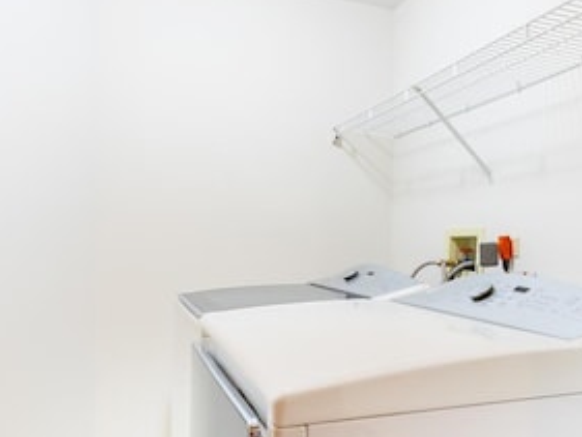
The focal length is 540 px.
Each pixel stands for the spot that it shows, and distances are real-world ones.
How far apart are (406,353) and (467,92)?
152cm

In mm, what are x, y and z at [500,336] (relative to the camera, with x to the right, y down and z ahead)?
(391, 220, 948)

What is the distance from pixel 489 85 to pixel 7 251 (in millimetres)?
1942

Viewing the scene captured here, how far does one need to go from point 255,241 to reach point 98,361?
2.91 feet

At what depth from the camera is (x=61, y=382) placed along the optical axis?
234 centimetres

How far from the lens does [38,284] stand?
2.29 meters

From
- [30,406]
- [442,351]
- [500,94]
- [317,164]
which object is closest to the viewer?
[442,351]

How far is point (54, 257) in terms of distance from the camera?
7.68 ft

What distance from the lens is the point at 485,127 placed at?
2004mm

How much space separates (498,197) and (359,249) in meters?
1.01

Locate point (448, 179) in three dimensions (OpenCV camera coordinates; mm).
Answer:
(692, -165, 2275)

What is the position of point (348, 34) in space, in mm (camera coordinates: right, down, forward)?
(322, -954, 2846)

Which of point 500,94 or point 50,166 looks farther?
point 50,166

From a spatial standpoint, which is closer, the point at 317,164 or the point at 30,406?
the point at 30,406

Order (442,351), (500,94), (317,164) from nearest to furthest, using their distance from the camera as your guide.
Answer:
(442,351)
(500,94)
(317,164)

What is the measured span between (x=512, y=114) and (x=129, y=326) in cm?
186

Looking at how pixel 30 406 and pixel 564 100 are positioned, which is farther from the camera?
pixel 30 406

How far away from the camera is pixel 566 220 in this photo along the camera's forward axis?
1.57 meters

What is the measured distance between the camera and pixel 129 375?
2.49 meters

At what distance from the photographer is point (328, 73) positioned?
2.80 metres

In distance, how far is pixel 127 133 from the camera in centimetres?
254

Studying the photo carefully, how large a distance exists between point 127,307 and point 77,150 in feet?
2.37

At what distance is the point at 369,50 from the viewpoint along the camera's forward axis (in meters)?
2.88
